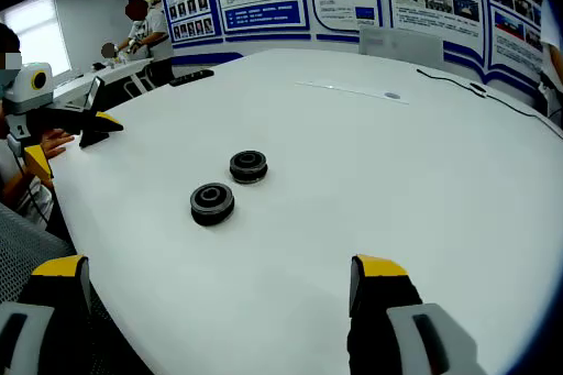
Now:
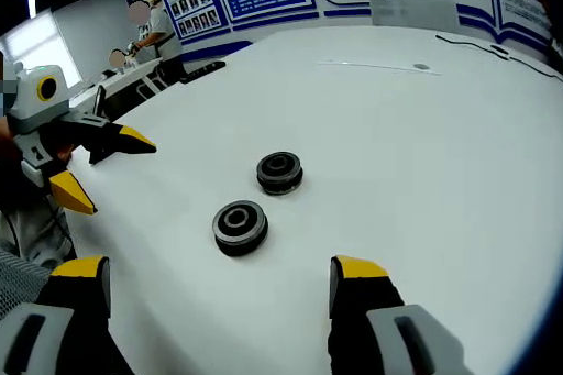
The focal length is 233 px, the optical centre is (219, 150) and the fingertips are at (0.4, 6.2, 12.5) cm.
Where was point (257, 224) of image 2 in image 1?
[226, 200]
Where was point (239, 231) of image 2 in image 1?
[211, 204]
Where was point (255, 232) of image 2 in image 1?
[224, 206]
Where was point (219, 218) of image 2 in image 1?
[196, 193]
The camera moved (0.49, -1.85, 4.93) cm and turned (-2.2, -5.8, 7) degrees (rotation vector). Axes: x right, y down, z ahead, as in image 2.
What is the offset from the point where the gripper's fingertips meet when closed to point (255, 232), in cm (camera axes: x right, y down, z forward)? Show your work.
Match in image 1: (224, 206)
Lens distortion: too large to triangulate
Depth ≈ 15.8 cm
Right of the camera ≈ 2.6 cm
Down from the camera ≈ 5.8 cm
Offset = (right, down, depth) − fingertips = (2.6, 5.8, 15.8) − (0.4, 6.2, 12.5) = (2.2, -0.4, 3.3) cm
If I closed now, would that point be between the fingertips? no
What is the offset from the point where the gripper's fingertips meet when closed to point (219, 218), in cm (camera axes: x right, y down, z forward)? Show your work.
Match in image 1: (196, 193)
Lens distortion: small
With the camera's turn undone = (196, 193) rotated by (2.2, 5.8, -7) degrees = (224, 185)
Disparity in y = 185 − 218 = -33 px
Pixels from centre = 185 − 150 = 35 px
Depth = (focal length × move down − pixels from centre × move ahead) ÷ disparity = (233 × (-1.85) − 35 × 4.93) ÷ (-33) = (-431.05 − 172.55) ÷ (-33) = -603.6 ÷ (-33) = 18.3 cm
Right of the camera ≈ 0.0 cm
Down from the camera ≈ 5.5 cm
Offset = (right, down, depth) − fingertips = (0.0, 5.5, 18.3) − (0.4, 6.2, 12.5) = (-0.4, -0.7, 5.8) cm
If I closed now, would that point be between the fingertips? no
